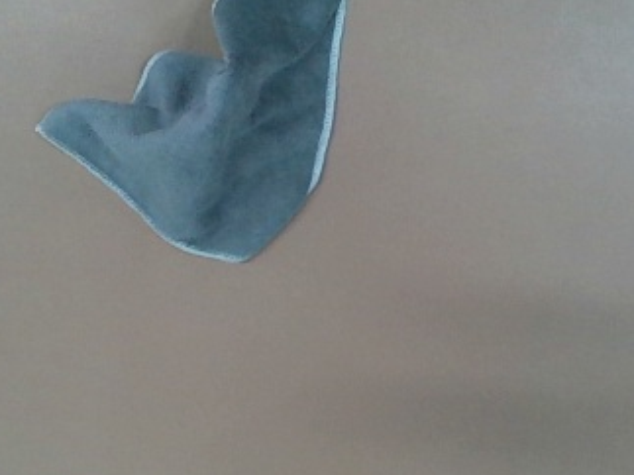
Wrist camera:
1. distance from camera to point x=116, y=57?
I'd say 55.6 cm.
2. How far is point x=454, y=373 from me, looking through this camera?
Looks like 62.1 cm.
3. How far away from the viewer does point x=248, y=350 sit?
Depth: 60.5 cm.
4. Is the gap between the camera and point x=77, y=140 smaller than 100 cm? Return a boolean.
true
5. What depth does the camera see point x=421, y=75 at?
Depth: 57.4 cm.
